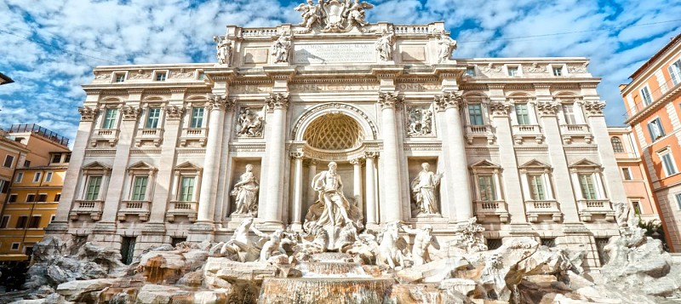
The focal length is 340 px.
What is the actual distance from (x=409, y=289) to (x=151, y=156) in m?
17.4

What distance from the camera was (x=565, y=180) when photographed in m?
19.3

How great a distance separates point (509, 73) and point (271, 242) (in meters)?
18.1

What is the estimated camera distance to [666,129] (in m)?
22.5

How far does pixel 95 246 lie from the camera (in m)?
17.5

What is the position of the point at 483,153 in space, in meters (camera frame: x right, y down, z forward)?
(8.42, 0.10, 20.05)

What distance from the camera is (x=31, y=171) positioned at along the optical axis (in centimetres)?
3005

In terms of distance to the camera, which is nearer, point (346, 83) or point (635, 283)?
point (635, 283)

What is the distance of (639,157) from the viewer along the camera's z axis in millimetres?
27625

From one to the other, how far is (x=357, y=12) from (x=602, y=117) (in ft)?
53.6

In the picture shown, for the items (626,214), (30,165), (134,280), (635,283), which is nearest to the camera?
(134,280)

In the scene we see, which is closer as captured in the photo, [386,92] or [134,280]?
[134,280]

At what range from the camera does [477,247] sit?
52.4ft

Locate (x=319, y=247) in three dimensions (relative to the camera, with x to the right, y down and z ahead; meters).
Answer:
(-0.98, 4.49, 16.06)

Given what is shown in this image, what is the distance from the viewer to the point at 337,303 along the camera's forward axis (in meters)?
9.72

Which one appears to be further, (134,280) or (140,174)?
(140,174)

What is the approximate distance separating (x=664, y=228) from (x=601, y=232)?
8915 millimetres

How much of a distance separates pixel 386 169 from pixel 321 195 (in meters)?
3.80

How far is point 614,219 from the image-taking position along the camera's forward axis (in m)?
18.5

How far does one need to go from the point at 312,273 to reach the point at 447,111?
40.8 ft

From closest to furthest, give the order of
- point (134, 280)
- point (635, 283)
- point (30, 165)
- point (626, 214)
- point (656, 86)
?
point (134, 280) → point (635, 283) → point (626, 214) → point (656, 86) → point (30, 165)

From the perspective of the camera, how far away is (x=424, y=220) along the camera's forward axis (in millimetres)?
18156

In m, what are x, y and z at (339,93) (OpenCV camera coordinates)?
(-0.08, -3.54, 20.56)
